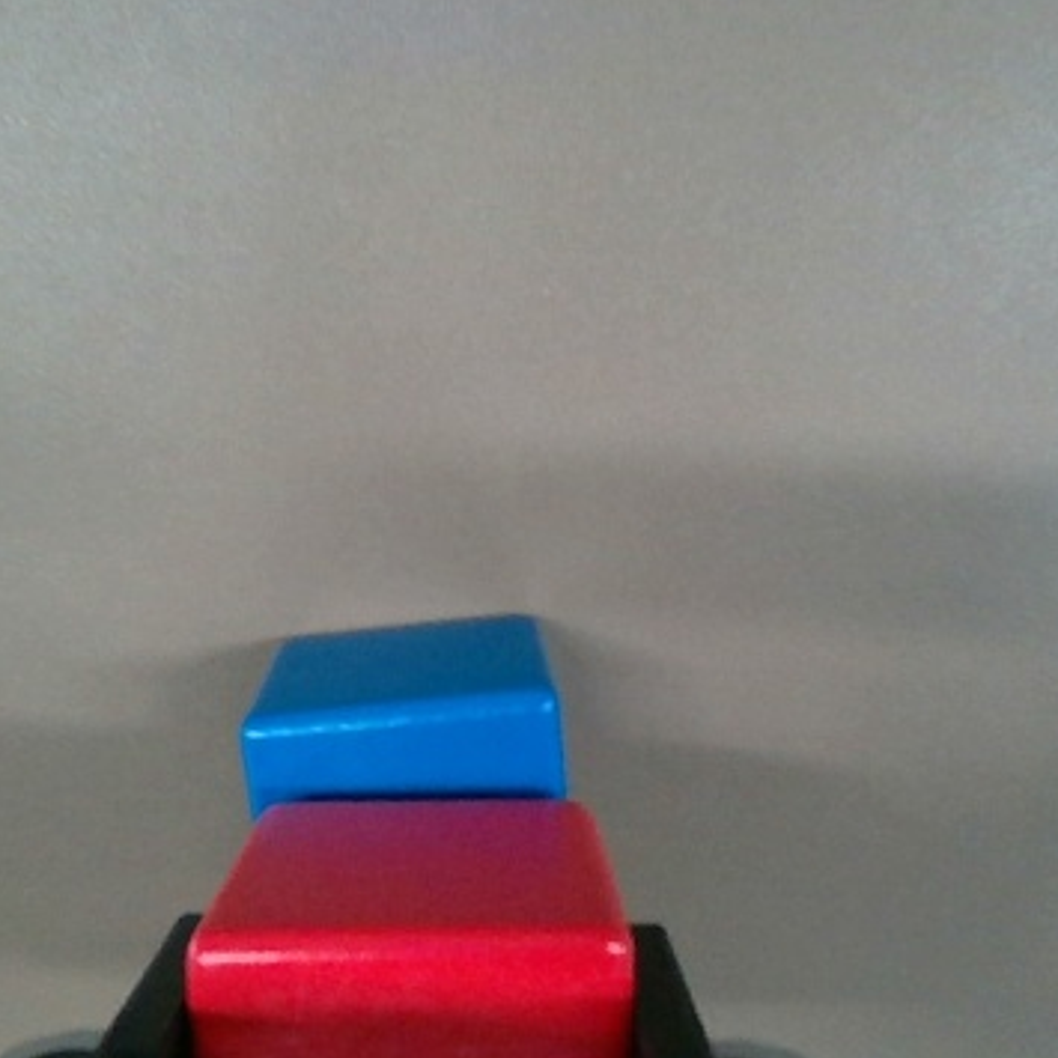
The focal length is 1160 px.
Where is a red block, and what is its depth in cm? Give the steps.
Pixel: (412, 970)
Edges: (198, 1037), (630, 1037)
Apparent size = 630 - 198 = 432 px
Real size ~ 4.8 cm
Depth = focal length * real size / apparent size = 1160 * 4.8 / 432 = 12.9 cm
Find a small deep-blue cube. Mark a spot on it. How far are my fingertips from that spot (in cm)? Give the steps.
Where the fingertips would meet: at (432, 985), depth ~ 16.4 cm
Small deep-blue cube: at (445, 707), depth ~ 17.5 cm
Ahead = object depth - fingertip depth = 17.5 - 16.4 = 1.1 cm
Right of the fingertips ~ 0.1 cm
Down from the fingertips ~ -3.8 cm
Total distance = sqrt(ahead**2 + right**2 + down**2) = sqrt(1.1**2 + 0.1**2 + (-3.8)**2) = 4.0 cm
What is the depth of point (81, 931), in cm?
22.7
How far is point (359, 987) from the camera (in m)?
0.127
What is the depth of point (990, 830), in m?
0.234
